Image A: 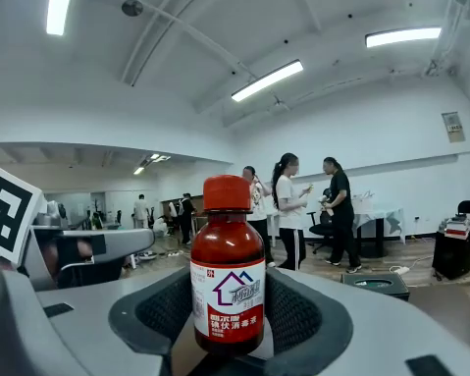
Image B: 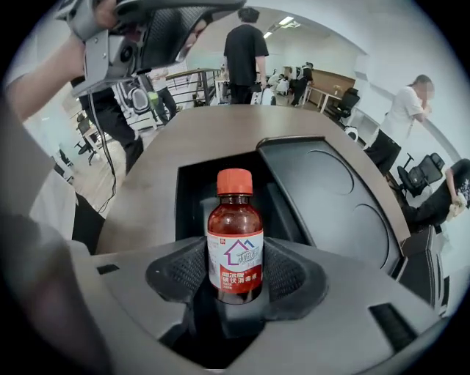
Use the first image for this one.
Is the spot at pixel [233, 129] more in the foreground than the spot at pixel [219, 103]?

no

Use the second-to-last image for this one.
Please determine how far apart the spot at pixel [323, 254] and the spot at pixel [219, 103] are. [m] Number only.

4.11

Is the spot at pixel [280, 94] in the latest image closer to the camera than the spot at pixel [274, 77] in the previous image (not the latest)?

no

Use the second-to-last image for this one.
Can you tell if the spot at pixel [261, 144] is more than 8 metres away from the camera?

no

